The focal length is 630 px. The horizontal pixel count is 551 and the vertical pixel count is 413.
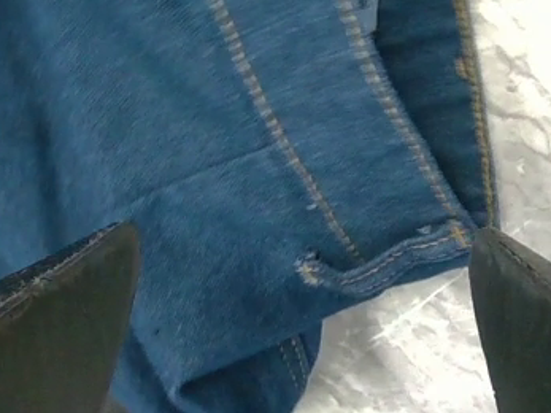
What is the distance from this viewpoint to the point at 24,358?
100mm

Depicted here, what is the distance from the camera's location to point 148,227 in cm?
21.4

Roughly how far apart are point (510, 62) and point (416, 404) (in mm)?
158

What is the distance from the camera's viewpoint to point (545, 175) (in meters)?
0.241

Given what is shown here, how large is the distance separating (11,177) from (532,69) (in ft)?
0.655

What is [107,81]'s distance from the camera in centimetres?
20.7

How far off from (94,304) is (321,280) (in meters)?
0.097

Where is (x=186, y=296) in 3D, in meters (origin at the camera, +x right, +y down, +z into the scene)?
(-0.029, 0.029, 0.212)

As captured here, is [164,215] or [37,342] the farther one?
[164,215]

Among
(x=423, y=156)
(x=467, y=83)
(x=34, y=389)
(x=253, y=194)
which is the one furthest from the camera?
(x=467, y=83)

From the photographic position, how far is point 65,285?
11.4 cm

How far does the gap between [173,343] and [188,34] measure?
3.91 inches

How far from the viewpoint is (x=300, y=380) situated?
24.3 cm

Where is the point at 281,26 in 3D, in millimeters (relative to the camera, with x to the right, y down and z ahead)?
(2, -53, 179)

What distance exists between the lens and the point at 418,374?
28.3 cm

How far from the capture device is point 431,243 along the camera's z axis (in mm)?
185

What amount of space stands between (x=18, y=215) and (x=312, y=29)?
0.430 feet

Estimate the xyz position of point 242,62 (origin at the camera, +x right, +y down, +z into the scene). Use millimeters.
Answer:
(-10, -43, 185)

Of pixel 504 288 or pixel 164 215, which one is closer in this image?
pixel 504 288

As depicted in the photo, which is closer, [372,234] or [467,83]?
[372,234]

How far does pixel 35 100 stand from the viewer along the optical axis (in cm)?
23.7

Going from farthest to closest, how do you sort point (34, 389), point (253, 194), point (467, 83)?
point (467, 83) → point (253, 194) → point (34, 389)

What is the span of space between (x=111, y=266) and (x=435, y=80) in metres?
0.139
